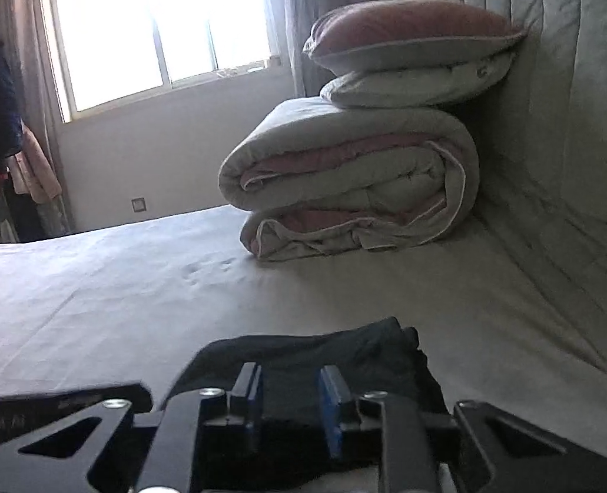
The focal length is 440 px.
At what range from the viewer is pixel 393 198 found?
0.834 metres

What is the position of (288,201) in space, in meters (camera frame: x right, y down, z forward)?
(-0.029, -0.089, 0.863)

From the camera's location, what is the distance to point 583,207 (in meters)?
0.519

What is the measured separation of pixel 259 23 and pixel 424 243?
77.21 inches

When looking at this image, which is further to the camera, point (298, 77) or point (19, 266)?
point (298, 77)

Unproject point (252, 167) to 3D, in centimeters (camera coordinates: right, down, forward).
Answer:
(-9.9, -15.7, 85.4)

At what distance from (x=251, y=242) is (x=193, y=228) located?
1.089 ft

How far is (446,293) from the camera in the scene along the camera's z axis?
599 mm

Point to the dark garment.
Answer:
(332, 349)

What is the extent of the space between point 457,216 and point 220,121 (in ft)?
5.796

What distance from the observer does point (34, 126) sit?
218.5 centimetres

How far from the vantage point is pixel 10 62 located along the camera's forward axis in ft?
6.604

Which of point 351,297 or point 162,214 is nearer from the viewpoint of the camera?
point 351,297

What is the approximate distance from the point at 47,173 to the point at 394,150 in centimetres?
219.3

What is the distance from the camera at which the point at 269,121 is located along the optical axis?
0.900 meters

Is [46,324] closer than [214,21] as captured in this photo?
Yes

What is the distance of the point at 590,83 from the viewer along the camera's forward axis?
483 millimetres

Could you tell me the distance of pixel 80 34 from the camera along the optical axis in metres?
2.200
